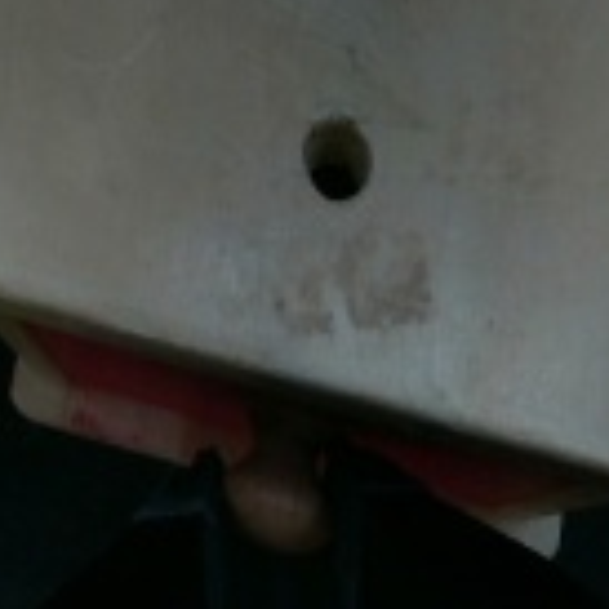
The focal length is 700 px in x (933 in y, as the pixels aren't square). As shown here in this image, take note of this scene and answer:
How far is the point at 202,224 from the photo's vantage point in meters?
0.093

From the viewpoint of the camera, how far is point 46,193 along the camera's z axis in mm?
92

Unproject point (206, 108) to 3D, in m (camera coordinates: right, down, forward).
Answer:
(-0.013, -0.020, 0.096)

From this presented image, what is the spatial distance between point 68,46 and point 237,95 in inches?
0.94

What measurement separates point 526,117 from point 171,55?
0.160 ft

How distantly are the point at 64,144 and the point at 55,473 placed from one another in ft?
0.409

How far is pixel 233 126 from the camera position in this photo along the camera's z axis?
9.6cm

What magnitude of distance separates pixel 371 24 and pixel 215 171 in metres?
0.027

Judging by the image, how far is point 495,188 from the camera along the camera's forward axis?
9.7cm

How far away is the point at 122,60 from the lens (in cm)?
9.7

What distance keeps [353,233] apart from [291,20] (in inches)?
0.96

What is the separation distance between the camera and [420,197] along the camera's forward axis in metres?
0.096

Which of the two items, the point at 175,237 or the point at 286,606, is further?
the point at 286,606

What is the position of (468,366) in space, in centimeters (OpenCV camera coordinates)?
(2.1, 0.6, 9.2)

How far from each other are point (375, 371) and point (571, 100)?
0.039 metres

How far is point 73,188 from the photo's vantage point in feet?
0.304

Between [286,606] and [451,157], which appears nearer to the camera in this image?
[451,157]

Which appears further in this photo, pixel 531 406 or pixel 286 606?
pixel 286 606

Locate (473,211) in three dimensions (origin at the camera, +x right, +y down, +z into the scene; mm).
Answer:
(22, -9, 97)

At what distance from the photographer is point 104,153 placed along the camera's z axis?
9.4 centimetres

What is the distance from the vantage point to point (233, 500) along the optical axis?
0.136 metres
